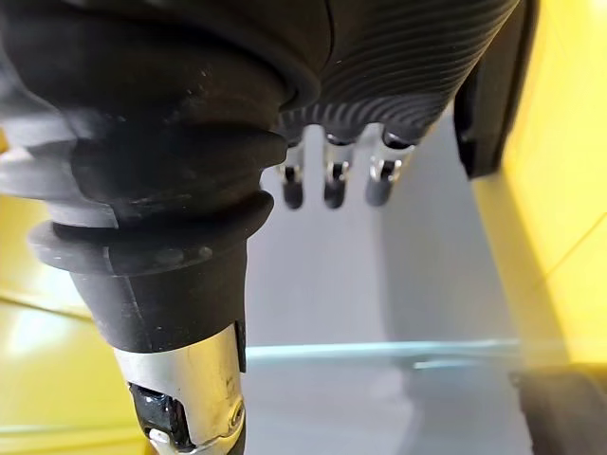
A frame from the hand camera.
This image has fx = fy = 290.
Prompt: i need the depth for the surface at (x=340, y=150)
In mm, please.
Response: It's about 155 millimeters away.

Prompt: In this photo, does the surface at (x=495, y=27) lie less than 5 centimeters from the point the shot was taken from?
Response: No

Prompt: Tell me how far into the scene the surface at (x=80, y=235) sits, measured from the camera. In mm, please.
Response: The camera is 56 millimeters from the surface at (x=80, y=235).

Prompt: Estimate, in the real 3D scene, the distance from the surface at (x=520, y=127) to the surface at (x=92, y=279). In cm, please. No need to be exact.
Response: About 31 centimeters apart.

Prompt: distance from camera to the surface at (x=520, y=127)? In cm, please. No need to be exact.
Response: Close to 24 centimeters.

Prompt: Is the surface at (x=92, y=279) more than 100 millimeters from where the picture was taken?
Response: No

